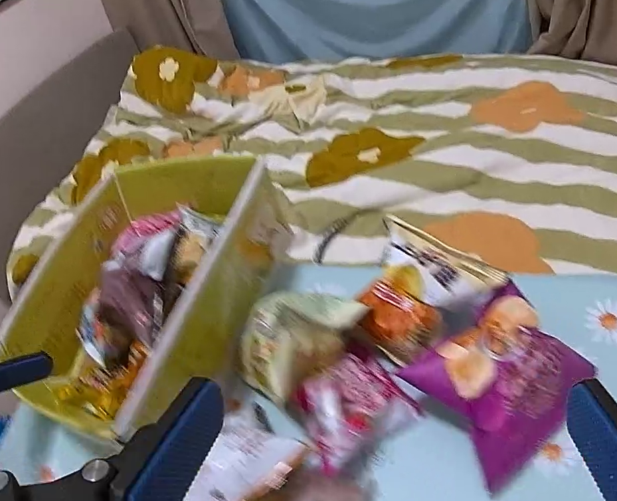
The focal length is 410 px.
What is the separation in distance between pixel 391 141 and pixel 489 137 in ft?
0.734

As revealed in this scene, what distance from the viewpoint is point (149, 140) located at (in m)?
1.191

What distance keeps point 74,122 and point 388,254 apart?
4.622 feet

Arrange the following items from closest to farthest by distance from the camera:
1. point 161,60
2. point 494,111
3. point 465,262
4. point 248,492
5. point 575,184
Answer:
point 248,492 → point 465,262 → point 575,184 → point 494,111 → point 161,60

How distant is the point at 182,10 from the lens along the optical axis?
4.411ft

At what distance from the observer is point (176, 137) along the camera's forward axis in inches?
48.19

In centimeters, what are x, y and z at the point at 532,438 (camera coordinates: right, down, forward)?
(15.4, 13.5, 23.4)

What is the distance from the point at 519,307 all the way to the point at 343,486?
0.194m

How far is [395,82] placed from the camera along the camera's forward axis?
1057 millimetres

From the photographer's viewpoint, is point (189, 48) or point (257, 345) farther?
point (189, 48)

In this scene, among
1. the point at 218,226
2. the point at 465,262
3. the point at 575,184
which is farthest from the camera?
the point at 575,184

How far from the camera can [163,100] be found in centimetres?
120.5

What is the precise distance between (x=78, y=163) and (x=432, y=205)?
122.9 centimetres

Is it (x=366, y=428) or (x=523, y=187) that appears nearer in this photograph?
(x=366, y=428)

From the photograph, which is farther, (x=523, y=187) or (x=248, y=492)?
(x=523, y=187)

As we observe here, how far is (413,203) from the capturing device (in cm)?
74.4

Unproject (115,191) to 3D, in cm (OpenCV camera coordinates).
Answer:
(-27.1, -8.2, 51.8)

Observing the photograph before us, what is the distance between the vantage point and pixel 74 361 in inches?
17.77

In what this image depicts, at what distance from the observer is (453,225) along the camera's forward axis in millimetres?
680

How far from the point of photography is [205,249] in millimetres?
425

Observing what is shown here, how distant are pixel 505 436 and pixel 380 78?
106.6 centimetres

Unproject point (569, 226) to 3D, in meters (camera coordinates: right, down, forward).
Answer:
(0.443, -0.045, 0.596)

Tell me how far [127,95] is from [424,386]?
4.523ft
